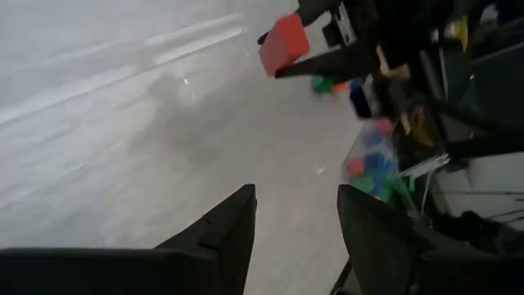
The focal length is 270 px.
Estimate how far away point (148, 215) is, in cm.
26.1
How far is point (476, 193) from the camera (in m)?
1.937
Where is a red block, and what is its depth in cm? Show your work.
Location: (284, 46)
Edge pixels: (272, 28), (293, 61)
Apparent size = √((293 - 272)² + (61 - 28)²) = 39 px
Actual size ≈ 2.6 cm
Distance = focal length · actual size / apparent size = 270 · 2.6 / 39 = 18.0 cm
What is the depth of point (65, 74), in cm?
23.6
